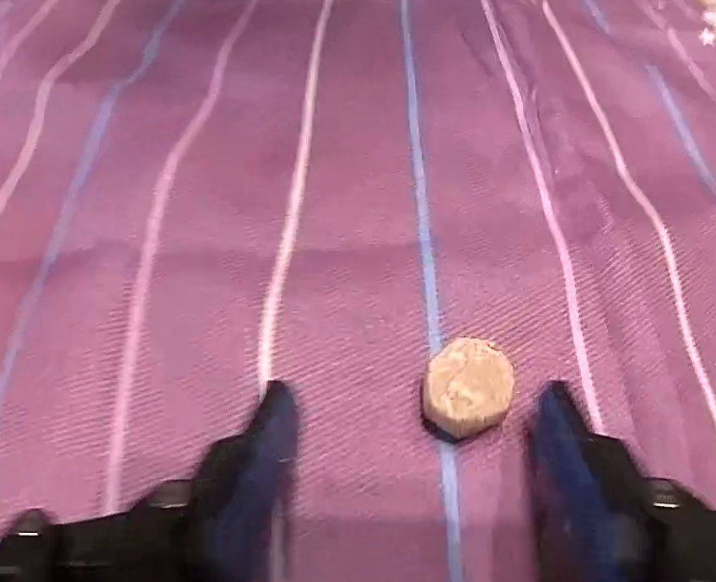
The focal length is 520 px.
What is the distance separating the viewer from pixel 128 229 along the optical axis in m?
0.161

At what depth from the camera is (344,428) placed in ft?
0.420

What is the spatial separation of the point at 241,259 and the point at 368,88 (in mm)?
95

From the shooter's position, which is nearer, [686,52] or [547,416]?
[547,416]

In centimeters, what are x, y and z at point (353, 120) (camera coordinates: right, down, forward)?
(-0.2, -6.5, 19.0)

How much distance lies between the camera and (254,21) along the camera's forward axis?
0.237m

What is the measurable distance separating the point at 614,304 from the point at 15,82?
279 mm

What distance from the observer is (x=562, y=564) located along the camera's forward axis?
0.350ft

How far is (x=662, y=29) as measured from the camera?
24.8cm

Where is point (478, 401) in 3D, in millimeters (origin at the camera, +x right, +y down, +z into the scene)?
(27, 25, 114)

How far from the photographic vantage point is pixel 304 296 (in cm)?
14.8

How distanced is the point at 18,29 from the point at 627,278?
0.324m

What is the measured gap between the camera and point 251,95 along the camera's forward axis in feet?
0.655

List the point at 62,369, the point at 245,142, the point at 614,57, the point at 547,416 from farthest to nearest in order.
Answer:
the point at 614,57 > the point at 245,142 > the point at 62,369 > the point at 547,416

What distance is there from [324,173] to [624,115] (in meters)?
0.133

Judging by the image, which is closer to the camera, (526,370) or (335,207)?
(526,370)

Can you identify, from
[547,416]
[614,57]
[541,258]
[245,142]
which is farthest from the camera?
[614,57]

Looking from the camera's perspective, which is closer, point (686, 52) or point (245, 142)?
point (245, 142)

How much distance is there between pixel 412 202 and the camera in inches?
6.58

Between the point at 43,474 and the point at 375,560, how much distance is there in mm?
91

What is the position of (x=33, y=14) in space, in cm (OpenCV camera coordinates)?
(-19.7, -15.4, 22.9)

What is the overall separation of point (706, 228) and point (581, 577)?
5.26 inches

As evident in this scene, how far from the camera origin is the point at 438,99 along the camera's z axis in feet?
0.646
